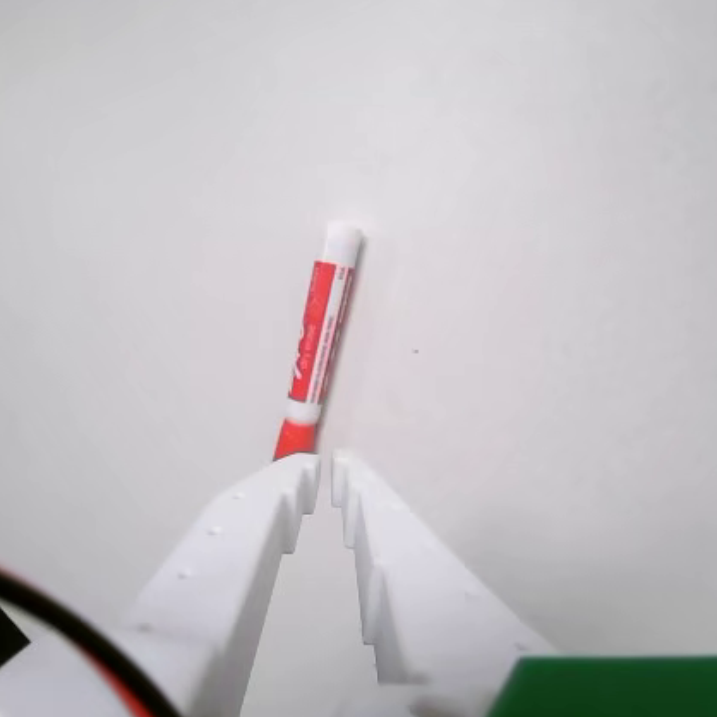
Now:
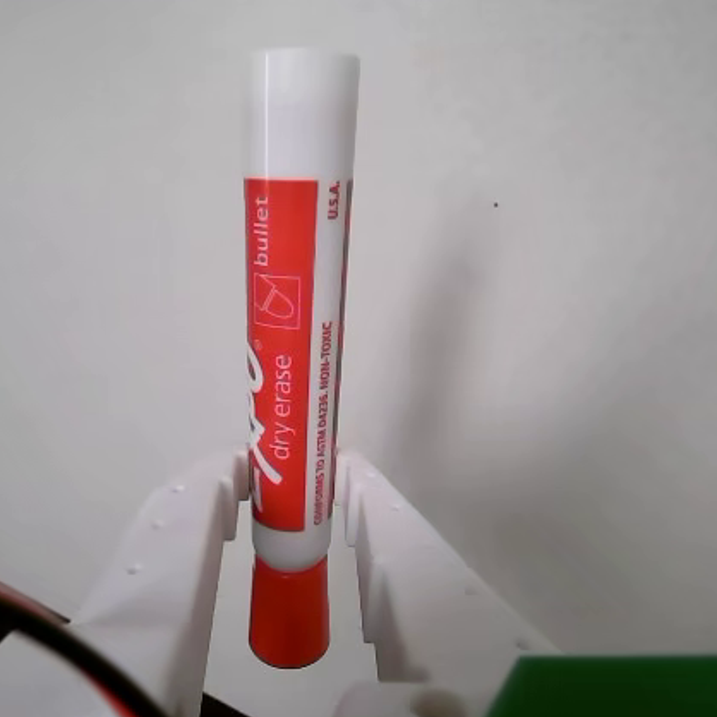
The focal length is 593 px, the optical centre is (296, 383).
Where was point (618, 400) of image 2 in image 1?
[487, 535]
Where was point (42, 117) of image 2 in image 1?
[124, 205]
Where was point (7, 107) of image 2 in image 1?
[102, 191]
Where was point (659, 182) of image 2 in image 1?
[543, 378]
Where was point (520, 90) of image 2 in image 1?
[459, 286]
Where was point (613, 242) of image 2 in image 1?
[504, 412]
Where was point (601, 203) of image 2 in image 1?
[500, 381]
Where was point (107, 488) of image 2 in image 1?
[73, 497]
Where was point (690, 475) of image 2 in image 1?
[531, 614]
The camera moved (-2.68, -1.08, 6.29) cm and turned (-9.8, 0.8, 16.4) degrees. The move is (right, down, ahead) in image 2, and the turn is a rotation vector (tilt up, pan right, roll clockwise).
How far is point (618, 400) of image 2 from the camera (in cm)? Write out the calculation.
In image 1: (487, 535)
Lens distortion: small
With the camera's turn undone = (487, 535) rotated by (9.8, -0.8, -16.4) degrees = (494, 375)
Shift in x = 494 - 618 = -124 px
Pixels from centre = 494 - 296 = 198 px
Depth = (focal length * move right - pixels from centre * move ahead) / shift = (593 * (-2.68) - 198 * 6.29) / (-124) = (-1589.24 - 1245.42) / (-124) = -2834.66 / (-124) = 22.9 cm
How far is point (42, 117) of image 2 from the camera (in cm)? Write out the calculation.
In image 1: (124, 205)
Lens distortion: small
With the camera's turn undone = (124, 205) rotated by (9.8, -0.8, -16.4) degrees = (43, 150)
Shift in y = 150 - 117 = 33 px
Pixels from centre = 150 - 383 = -233 px
Depth = (focal length * move down - pixels from centre * move ahead) / shift = (593 * (-1.08) - (-233) * 6.29) / 33 = (-640.44 - (-1465.57)) / 33 = 825.13 / 33 = 25.0 cm
